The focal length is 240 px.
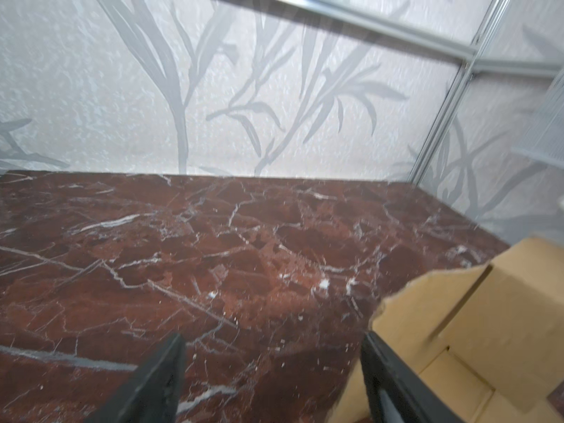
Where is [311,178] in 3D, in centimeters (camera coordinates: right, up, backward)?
(8.7, 9.2, -71.9)

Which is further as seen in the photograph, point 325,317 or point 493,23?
point 493,23

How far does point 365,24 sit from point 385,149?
367mm

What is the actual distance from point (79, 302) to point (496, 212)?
95.2 centimetres

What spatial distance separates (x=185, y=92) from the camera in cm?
53.8

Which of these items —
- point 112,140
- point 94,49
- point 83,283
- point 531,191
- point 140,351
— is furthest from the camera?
point 531,191

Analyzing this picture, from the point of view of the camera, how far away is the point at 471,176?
0.75m

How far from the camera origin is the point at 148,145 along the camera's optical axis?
56.4 centimetres

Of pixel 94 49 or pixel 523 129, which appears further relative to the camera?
pixel 523 129

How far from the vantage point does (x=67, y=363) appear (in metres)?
0.23

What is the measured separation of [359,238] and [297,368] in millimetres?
302

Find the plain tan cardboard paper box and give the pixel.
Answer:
(507, 311)

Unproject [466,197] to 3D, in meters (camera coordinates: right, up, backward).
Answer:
(0.575, 0.041, -0.762)

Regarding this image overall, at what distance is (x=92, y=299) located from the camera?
0.933ft

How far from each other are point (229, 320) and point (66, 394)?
160 millimetres

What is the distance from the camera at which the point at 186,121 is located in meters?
0.57

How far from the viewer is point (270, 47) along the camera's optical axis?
0.55 meters

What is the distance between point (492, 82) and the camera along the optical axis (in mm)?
695
